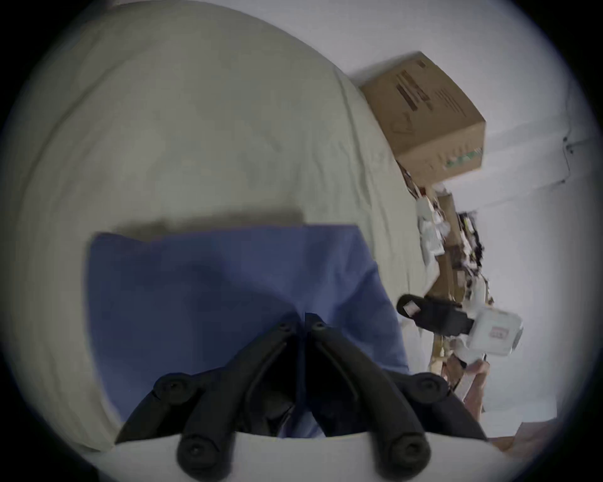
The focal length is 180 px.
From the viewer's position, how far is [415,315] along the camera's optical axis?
215 mm

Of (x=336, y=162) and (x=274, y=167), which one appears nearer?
(x=274, y=167)

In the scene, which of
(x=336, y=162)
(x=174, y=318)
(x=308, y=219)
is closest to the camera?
(x=174, y=318)

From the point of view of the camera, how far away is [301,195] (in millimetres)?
207

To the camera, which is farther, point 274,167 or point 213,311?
point 274,167

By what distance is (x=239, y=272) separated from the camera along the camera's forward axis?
0.415ft

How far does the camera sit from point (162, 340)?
83 millimetres

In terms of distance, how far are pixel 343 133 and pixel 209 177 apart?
1.053 ft

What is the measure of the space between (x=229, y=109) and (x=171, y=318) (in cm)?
21.9

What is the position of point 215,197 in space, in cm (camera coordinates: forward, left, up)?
(13.7, 7.3, 3.8)

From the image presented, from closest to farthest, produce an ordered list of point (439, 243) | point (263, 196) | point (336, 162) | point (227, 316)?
point (227, 316) < point (263, 196) < point (336, 162) < point (439, 243)

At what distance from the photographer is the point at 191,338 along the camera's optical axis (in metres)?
0.096

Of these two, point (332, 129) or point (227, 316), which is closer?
point (227, 316)

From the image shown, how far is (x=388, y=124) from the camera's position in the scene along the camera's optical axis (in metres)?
0.693

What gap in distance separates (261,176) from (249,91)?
151 mm

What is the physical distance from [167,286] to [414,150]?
2.968ft

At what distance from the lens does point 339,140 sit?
0.314m

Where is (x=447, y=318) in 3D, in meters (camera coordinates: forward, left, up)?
(0.178, -0.200, -0.107)

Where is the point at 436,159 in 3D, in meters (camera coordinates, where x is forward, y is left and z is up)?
(0.668, -0.672, 0.412)

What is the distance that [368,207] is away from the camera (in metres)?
0.320

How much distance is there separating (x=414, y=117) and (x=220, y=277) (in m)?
0.963

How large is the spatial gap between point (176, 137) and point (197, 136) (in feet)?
0.070

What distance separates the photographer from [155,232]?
0.100 metres
